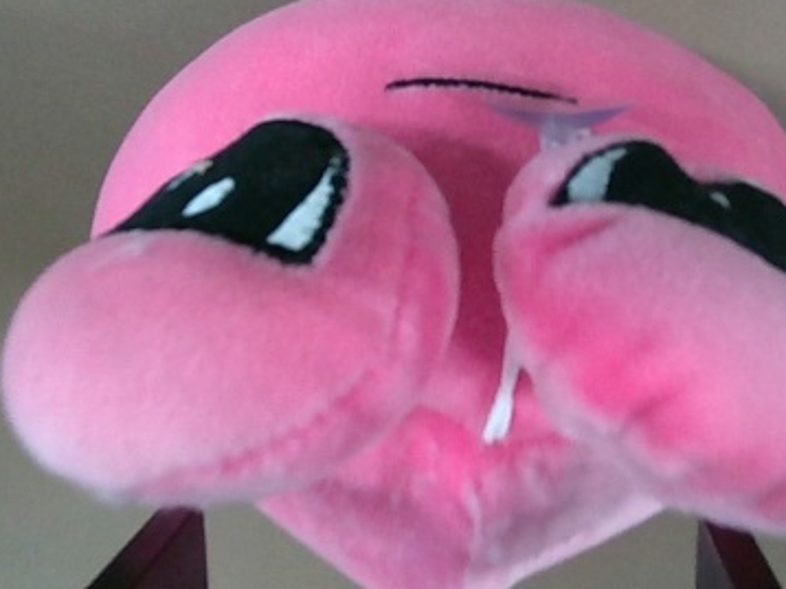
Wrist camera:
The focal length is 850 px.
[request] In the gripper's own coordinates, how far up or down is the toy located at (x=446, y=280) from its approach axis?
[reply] Up 58 mm.
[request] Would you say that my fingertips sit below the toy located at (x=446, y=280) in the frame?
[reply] Yes.
